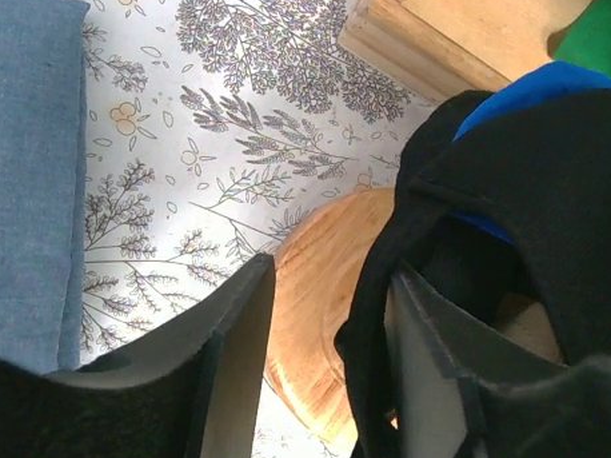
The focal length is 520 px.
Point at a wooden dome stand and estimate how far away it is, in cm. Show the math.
Pixel: (319, 261)
Edges: (303, 424), (339, 199)
Apparent span = sqrt((339 - 303)**2 + (424 - 199)**2) = 228 px
Physical span ~ 12.6 cm
Distance from the camera = focal length * physical span / apparent span = 520 * 12.6 / 228 = 28.7 cm
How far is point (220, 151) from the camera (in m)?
0.30
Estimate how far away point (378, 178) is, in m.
0.33
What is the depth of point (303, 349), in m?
0.28
